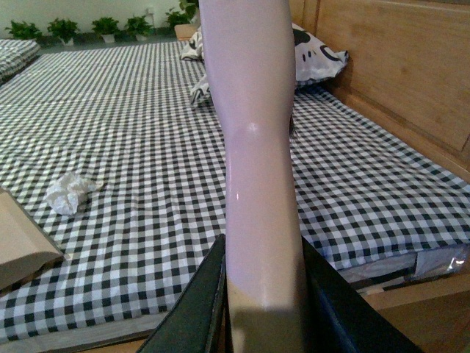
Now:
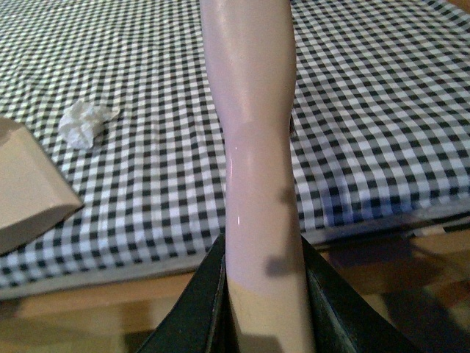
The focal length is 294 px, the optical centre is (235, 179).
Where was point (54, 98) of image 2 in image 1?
[42, 172]
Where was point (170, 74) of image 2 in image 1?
[150, 157]
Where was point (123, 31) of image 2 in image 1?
[110, 122]
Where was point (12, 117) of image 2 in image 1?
out of view
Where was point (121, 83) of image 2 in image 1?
[106, 162]
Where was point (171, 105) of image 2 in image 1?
[150, 181]
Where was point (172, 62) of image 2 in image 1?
[152, 148]
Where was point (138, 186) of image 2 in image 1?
[117, 247]
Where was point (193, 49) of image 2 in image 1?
[170, 139]
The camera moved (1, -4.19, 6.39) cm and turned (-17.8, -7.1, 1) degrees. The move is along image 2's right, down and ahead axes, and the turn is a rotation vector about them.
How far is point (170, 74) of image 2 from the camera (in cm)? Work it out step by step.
Match in image 1: (150, 157)
Lens distortion: small
With the camera's turn undone = (150, 157) rotated by (17.8, 7.1, -1) degrees = (183, 63)
Disparity in x = 183 - 170 = 13 px
Pixels from centre = 183 - 235 = -52 px
Depth = (focal length * move right - pixels from centre * move ahead) / disparity = (294 * 1 - (-52) * 6.39) / 13 = (294 - (-332.28)) / 13 = 626.28 / 13 = 48.2 cm
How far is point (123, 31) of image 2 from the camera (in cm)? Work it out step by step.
Match in image 1: (110, 122)
Lens distortion: small
With the camera's turn undone = (110, 122) rotated by (17.8, 7.1, -1) degrees = (138, 25)
Disparity in x = 138 - 123 = 15 px
Pixels from centre = 138 - 235 = -97 px
Depth = (focal length * move right - pixels from centre * move ahead) / disparity = (294 * 1 - (-97) * 6.39) / 15 = (294 - (-619.83)) / 15 = 913.83 / 15 = 60.9 cm
